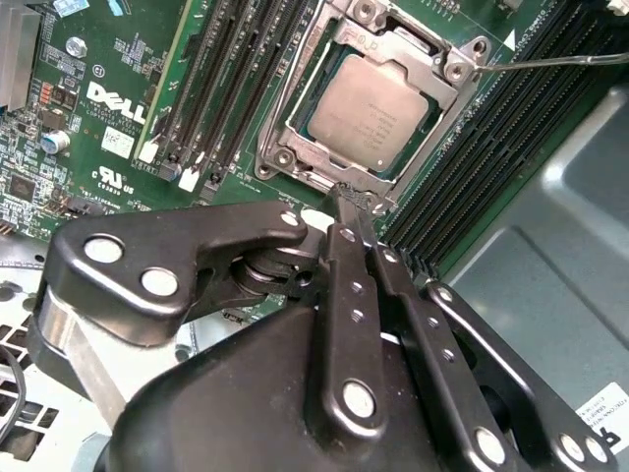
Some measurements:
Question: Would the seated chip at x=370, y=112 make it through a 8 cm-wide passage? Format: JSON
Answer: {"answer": true}

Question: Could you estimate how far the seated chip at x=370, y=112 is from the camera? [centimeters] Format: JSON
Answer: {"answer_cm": 16.9}

